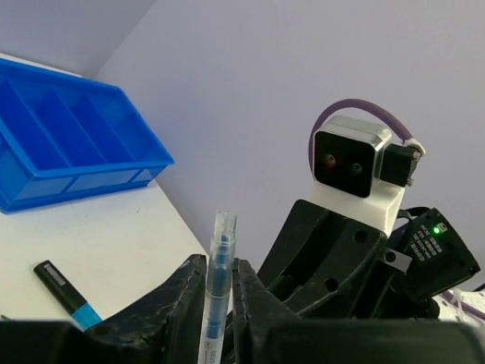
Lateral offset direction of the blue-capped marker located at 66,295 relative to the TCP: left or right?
Left.
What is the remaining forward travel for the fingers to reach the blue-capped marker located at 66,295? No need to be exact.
About 13 cm.
